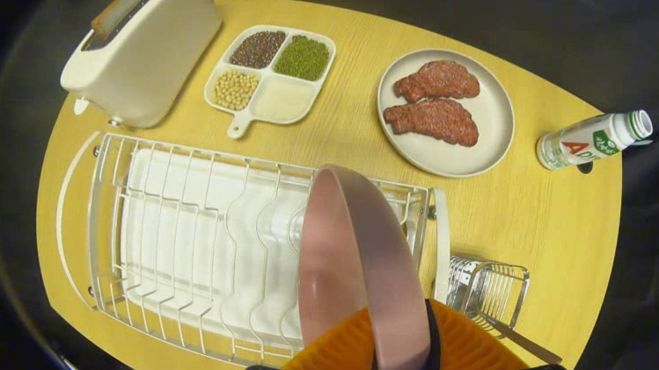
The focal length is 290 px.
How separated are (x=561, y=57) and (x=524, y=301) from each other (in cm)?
47.6

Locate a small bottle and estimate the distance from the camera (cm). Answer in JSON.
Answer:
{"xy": [593, 140], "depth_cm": 23.6}

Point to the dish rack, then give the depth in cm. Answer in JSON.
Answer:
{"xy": [186, 249], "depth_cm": 32.9}

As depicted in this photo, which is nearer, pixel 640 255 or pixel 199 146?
pixel 199 146

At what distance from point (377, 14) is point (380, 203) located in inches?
17.08

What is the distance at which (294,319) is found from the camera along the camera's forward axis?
318 mm

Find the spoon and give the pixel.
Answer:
[525, 343]

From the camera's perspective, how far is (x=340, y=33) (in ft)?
1.260

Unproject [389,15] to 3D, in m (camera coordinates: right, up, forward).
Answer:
(0.077, 0.323, 0.393)

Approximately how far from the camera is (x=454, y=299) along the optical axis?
0.983 feet

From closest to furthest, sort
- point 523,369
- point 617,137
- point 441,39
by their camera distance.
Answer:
point 523,369, point 617,137, point 441,39

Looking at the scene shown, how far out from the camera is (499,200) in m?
0.344

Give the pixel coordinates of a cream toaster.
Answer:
[142, 51]

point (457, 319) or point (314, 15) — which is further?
point (314, 15)

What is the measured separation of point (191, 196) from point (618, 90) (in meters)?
0.744

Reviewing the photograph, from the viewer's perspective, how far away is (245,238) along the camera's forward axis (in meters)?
0.333

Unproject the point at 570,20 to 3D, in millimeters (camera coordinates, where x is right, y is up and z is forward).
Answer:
(324, 292, 240)

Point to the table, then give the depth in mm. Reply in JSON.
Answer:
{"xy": [538, 231], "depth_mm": 336}

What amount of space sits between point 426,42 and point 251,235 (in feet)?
1.327

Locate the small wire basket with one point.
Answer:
(490, 288)

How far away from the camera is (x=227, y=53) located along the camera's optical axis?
1.189ft

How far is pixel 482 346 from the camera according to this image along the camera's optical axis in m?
0.078

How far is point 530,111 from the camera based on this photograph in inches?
14.41
